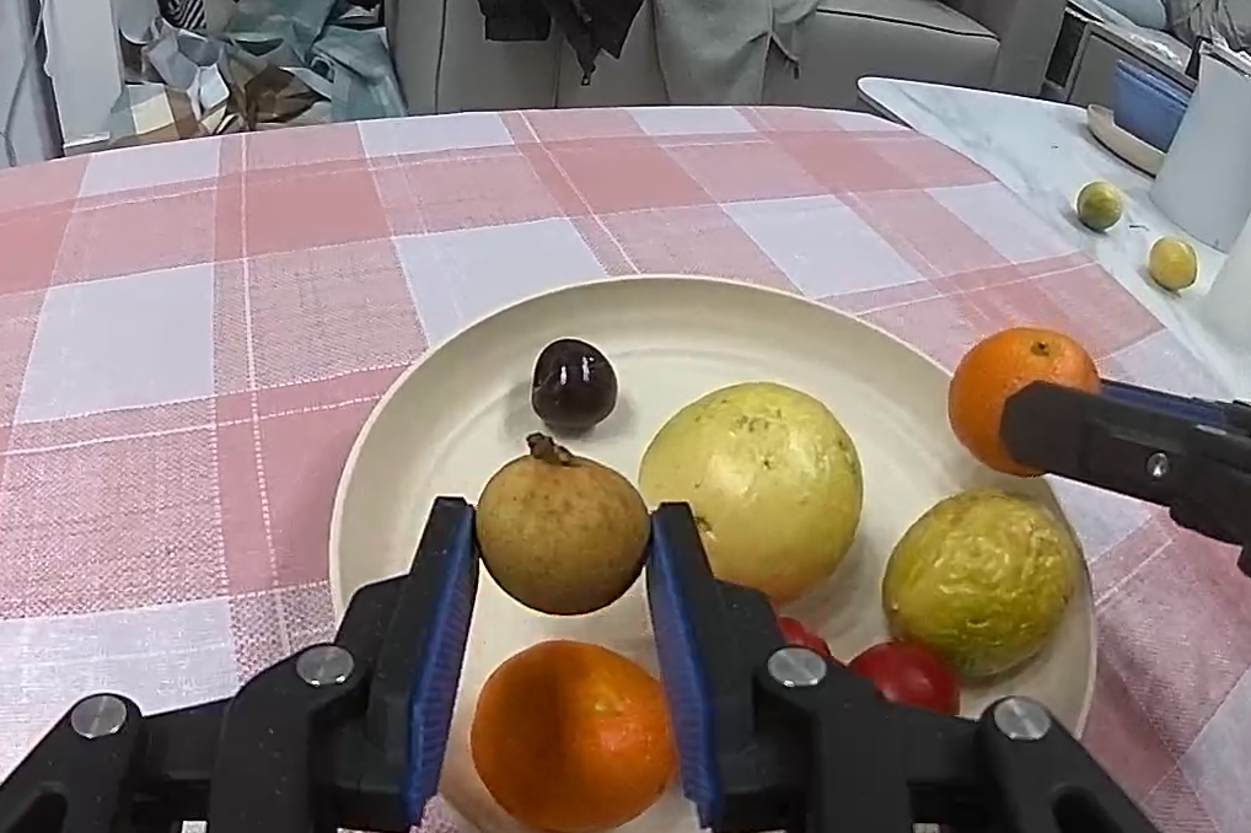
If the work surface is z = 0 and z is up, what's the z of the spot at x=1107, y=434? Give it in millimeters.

approx. 82 mm

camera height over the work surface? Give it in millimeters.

approx. 164 mm

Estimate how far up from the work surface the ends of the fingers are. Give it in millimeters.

approx. 56 mm

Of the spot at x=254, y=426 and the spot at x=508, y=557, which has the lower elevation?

the spot at x=254, y=426

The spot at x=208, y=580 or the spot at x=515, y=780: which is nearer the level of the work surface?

the spot at x=208, y=580

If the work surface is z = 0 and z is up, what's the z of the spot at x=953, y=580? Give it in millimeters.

approx. 40 mm

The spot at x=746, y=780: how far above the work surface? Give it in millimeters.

approx. 88 mm

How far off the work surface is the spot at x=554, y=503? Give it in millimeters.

approx. 75 mm

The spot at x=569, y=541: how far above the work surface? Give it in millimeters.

approx. 72 mm

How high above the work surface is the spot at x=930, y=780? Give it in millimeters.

approx. 91 mm

